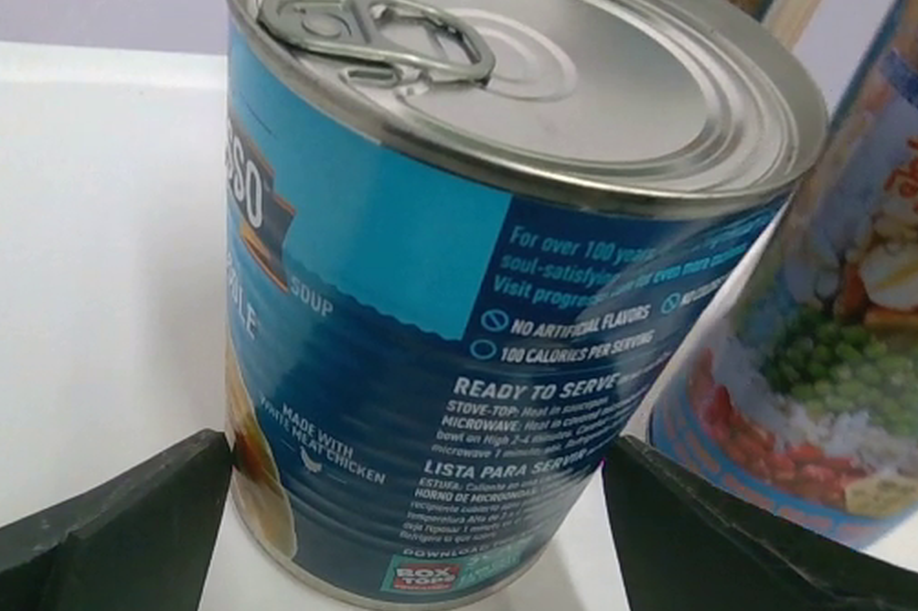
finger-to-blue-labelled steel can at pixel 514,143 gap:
8.3 cm
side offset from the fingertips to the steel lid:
1.7 cm to the right
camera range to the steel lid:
9.7 cm
